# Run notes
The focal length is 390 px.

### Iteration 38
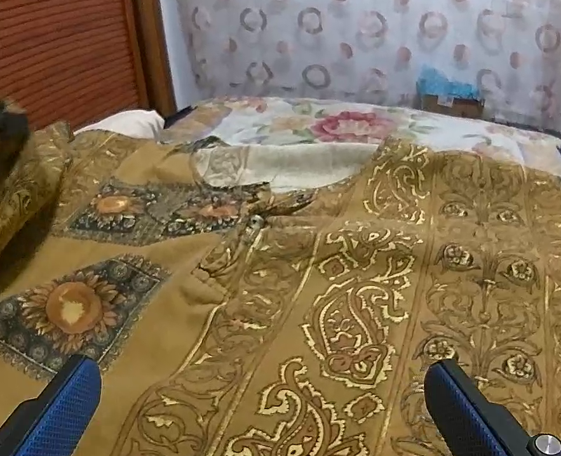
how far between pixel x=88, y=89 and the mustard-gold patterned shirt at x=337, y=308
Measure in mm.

1150 mm.

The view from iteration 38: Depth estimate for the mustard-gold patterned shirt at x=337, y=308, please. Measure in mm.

201 mm.

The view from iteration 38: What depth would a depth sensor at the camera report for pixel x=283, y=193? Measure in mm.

299 mm.


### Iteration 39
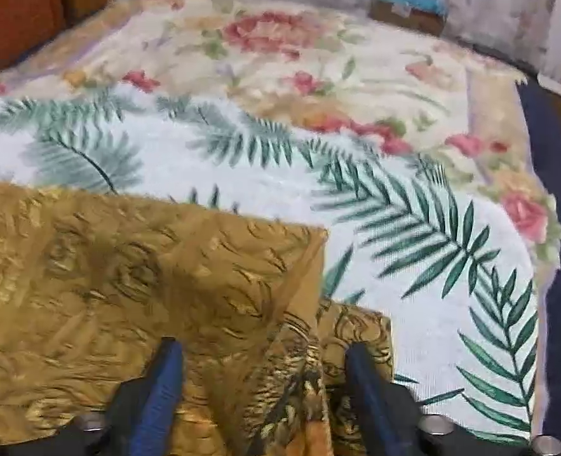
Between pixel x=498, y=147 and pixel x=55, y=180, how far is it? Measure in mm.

783 mm.

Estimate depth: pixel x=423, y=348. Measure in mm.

153 mm.

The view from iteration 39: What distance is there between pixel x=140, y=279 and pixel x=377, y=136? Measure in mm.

622 mm.

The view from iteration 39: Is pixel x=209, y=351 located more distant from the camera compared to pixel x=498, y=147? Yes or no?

No.

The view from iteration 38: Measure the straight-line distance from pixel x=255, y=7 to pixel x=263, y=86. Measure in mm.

472 mm.

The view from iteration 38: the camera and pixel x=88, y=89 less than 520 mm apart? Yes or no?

No.

